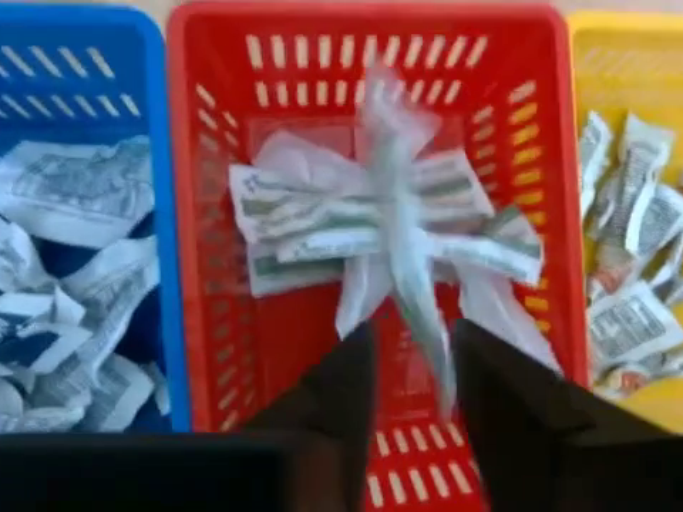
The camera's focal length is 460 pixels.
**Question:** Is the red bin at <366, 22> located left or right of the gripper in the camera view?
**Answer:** left

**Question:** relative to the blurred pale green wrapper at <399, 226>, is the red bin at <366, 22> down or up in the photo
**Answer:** up

